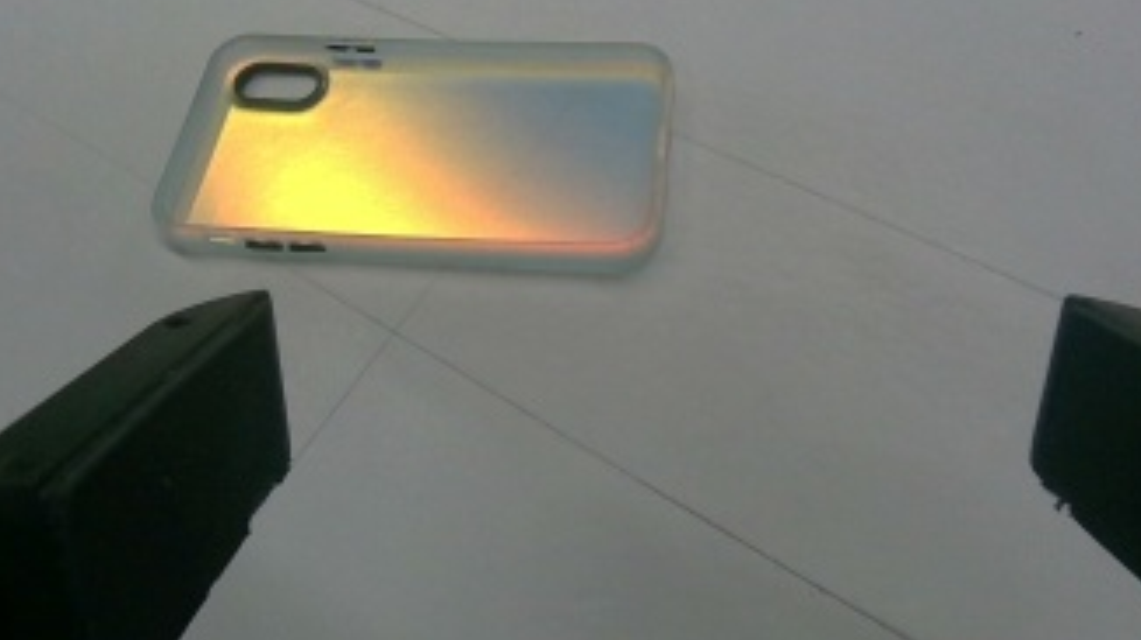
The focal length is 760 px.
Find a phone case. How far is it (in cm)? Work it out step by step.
Pixel: (467, 152)
Opposite edges: (178, 146), (667, 158)
Size in the image = √((667 − 178)² + (158 − 146)²) = 489 px
Actual size ≈ 15.5 cm
Depth = focal length × actual size / size in the image = 760 × 15.5 / 489 = 24.1 cm
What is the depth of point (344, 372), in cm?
20.1
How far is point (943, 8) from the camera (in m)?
0.24
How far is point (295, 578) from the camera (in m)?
0.18
